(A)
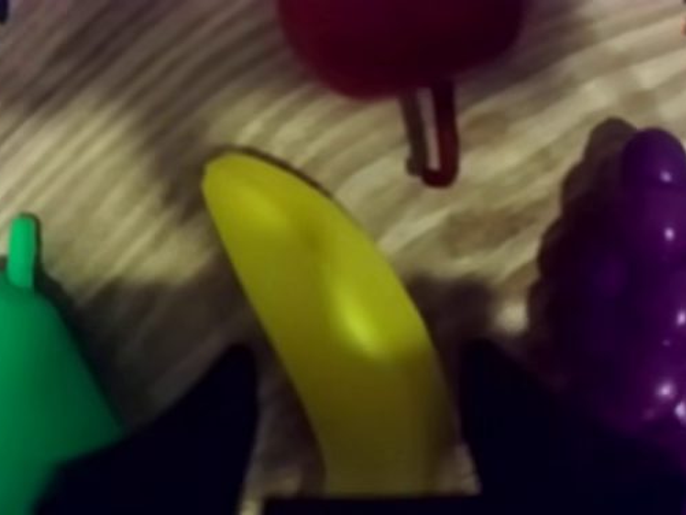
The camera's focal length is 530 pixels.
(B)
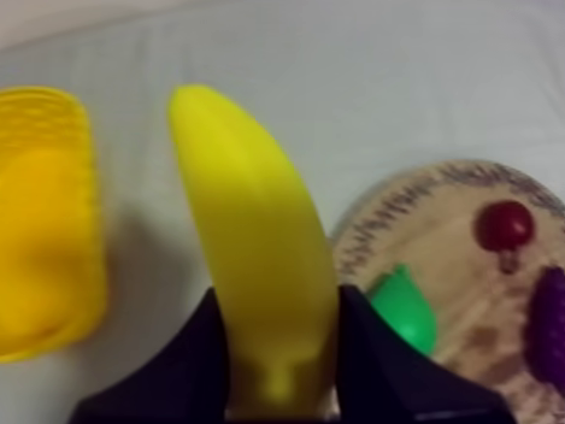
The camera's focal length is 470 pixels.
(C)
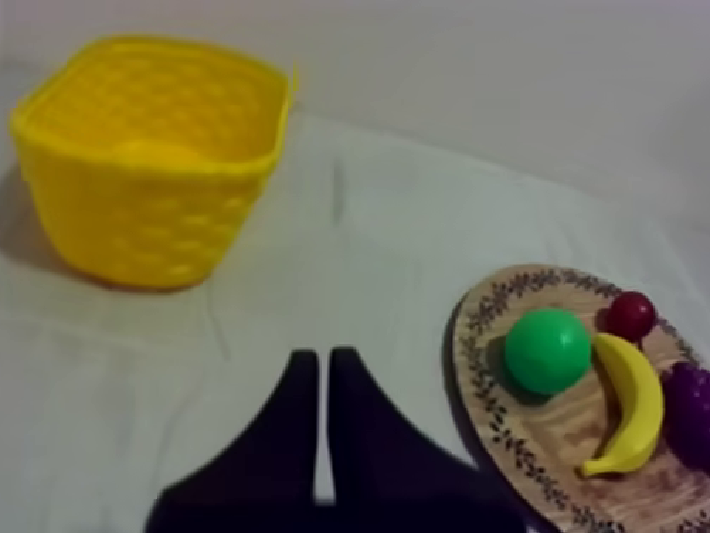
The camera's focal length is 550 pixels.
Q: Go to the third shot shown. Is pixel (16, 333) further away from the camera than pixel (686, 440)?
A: No.
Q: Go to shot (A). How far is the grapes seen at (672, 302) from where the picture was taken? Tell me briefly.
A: It's about 97 mm away.
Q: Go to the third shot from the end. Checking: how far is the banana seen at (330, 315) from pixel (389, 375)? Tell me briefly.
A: Best guess: 16 mm.
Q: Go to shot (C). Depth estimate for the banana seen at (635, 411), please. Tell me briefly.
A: 386 mm, roughly.
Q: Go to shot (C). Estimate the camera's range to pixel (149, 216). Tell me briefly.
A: 329 mm or so.
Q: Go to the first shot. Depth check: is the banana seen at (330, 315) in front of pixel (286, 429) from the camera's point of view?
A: Yes.
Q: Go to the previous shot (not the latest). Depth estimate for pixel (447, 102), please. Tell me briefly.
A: 478 mm, roughly.
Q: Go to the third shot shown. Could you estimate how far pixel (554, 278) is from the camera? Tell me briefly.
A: I'd say 539 mm.
